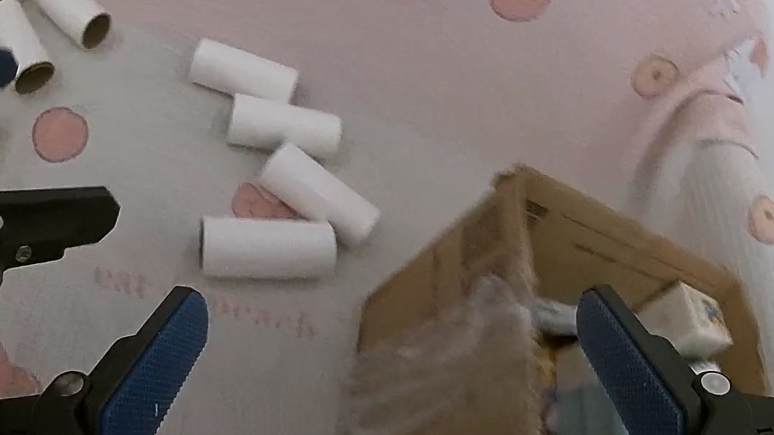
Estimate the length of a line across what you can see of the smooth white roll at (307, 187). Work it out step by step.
Real size ≈ 10.4 cm
Edge pixels: (269, 159), (369, 233)
Apparent size = √((369 - 269)² + (233 - 159)²) = 124 px
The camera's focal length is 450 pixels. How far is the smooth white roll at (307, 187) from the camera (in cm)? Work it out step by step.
Distance from the camera = focal length · real size / apparent size = 450 · 10.4 / 124 = 37.7 cm
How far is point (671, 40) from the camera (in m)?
0.447
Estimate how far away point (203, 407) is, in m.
0.238
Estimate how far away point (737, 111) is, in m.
0.409
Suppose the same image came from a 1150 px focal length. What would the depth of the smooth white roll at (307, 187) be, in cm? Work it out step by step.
Distance from the camera = focal length · real size / apparent size = 1150 · 10.4 / 124 = 96.5 cm
